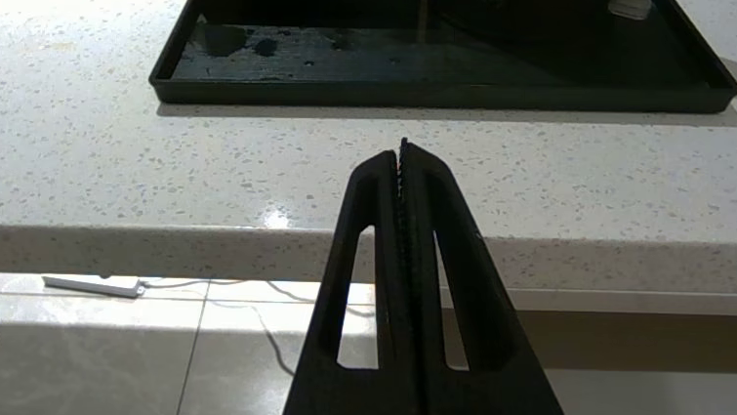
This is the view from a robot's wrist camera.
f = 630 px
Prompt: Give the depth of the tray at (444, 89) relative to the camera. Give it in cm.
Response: 35.8

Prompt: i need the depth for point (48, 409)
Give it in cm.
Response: 102.7

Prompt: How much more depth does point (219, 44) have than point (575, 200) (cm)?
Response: 9.7

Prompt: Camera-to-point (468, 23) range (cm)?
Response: 41.8

